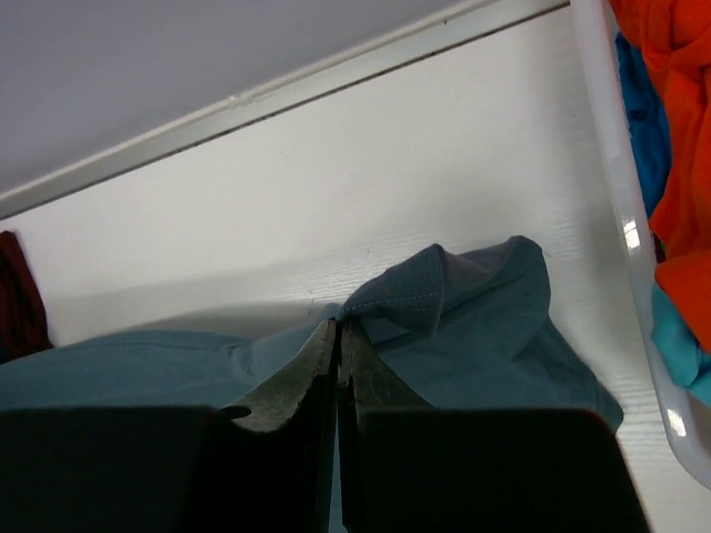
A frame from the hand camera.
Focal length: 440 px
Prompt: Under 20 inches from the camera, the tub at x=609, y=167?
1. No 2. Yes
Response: 2

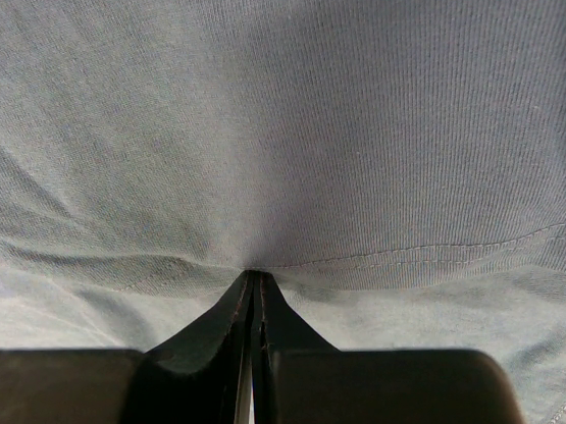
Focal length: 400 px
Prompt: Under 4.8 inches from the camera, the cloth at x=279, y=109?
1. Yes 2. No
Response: 1

